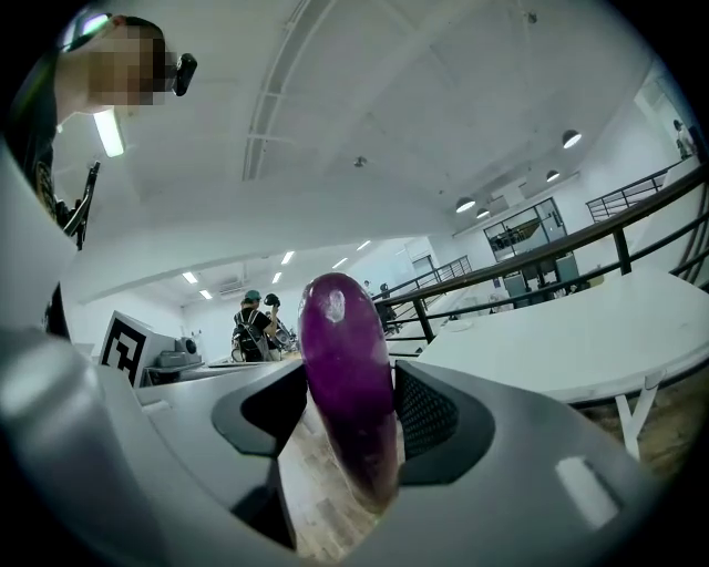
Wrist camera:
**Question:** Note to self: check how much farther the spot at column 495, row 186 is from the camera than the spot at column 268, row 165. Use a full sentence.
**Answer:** Along the optical axis, the spot at column 495, row 186 is offset behind the spot at column 268, row 165 by 7.6 ft.

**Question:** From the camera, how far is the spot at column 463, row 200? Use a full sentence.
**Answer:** The distance from the camera to the spot at column 463, row 200 is 11.1 ft.

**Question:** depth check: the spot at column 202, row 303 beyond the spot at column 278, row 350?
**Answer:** yes

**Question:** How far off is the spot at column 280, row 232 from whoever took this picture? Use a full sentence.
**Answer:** The spot at column 280, row 232 is at a depth of 7.7 ft.

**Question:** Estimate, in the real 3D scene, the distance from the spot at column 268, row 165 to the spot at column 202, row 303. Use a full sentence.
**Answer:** The segment joining the spot at column 268, row 165 and the spot at column 202, row 303 has a length of 21.2 ft.

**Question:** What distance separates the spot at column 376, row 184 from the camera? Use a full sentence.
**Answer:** Along the camera's viewing axis, the spot at column 376, row 184 is 11.8 ft out.

